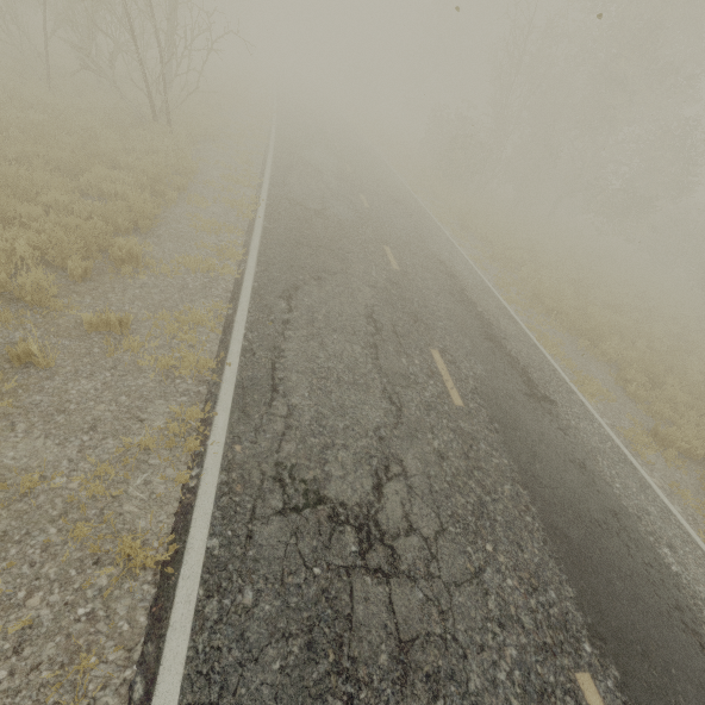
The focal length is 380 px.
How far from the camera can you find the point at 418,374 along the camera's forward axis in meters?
6.58

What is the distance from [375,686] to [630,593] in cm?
347

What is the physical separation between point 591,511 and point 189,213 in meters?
9.78

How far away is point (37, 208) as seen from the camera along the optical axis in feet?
21.6

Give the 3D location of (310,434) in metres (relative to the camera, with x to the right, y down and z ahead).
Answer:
(-0.53, 1.04, 4.80)

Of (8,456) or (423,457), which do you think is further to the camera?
(423,457)

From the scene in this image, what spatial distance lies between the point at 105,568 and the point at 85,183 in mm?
8190

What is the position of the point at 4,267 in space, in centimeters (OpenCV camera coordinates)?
(-488, -119, 535)

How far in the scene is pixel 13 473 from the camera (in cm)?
353

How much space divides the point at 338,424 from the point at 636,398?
8.44 m

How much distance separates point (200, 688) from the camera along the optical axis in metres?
2.68

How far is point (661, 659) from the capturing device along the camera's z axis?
3.95m

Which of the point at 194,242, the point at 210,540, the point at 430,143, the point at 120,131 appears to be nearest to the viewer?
the point at 210,540

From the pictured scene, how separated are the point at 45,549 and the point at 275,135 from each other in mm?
20455

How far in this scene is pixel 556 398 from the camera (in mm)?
7729

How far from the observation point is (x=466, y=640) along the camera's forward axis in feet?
11.3

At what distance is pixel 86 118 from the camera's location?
1062 cm

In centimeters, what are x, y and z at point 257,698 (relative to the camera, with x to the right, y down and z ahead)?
(-69, 252, 272)

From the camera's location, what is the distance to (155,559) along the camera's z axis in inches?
131

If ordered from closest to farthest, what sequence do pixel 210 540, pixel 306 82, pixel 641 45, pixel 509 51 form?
1. pixel 210 540
2. pixel 641 45
3. pixel 509 51
4. pixel 306 82

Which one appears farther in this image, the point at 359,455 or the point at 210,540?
the point at 359,455

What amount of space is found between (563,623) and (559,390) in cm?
515

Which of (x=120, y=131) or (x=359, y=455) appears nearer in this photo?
(x=359, y=455)
